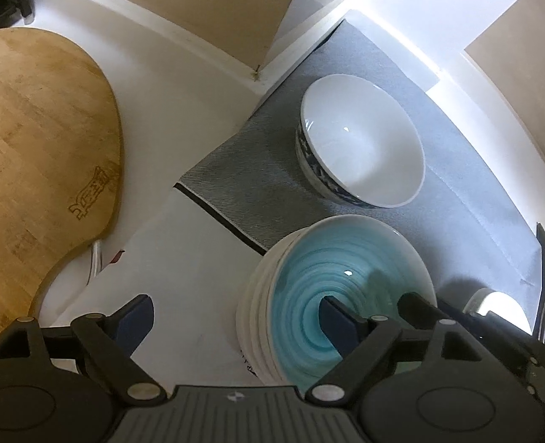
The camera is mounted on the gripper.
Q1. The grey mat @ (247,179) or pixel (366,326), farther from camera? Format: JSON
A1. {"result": "grey mat @ (247,179)"}

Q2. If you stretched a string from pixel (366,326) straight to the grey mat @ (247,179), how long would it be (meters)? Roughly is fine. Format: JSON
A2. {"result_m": 0.16}

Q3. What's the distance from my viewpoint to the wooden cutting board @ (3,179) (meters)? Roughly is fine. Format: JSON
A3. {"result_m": 0.17}

